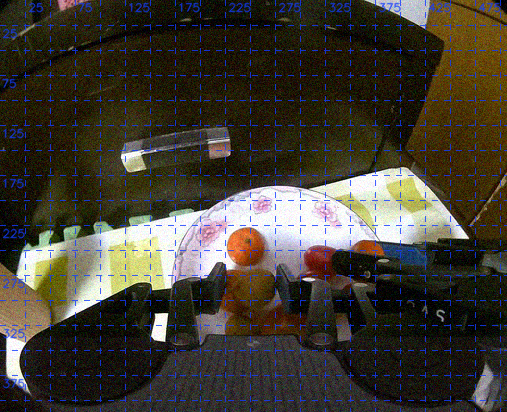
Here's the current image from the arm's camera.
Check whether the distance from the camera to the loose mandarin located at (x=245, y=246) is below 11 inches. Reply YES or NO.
YES
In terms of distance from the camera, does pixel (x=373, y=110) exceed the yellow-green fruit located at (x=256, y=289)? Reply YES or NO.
YES
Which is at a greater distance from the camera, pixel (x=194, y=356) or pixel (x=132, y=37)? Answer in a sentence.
Measured from the camera, the farther of pixel (x=194, y=356) and pixel (x=132, y=37) is pixel (x=132, y=37).
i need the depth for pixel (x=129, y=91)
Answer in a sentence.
The camera sees pixel (x=129, y=91) at a depth of 5.7 inches.
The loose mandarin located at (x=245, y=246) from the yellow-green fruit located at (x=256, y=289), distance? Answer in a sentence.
The distance from the loose mandarin located at (x=245, y=246) to the yellow-green fruit located at (x=256, y=289) is 1.9 inches.
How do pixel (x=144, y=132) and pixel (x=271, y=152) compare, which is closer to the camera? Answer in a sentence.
Of pixel (x=144, y=132) and pixel (x=271, y=152), nearest the camera position is pixel (x=144, y=132).
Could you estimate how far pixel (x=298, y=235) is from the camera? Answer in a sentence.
The range from the camera to pixel (x=298, y=235) is 9.1 inches.
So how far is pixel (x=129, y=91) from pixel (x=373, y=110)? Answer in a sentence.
distance from pixel (x=129, y=91) to pixel (x=373, y=110) is roughly 9.0 inches
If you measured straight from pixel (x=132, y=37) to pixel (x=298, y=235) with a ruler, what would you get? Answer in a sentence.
The straight-line distance between pixel (x=132, y=37) and pixel (x=298, y=235) is 8.8 inches.
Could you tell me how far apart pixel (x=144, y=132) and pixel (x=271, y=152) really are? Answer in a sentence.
Taking depth into account, pixel (x=144, y=132) and pixel (x=271, y=152) are 4.7 inches apart.
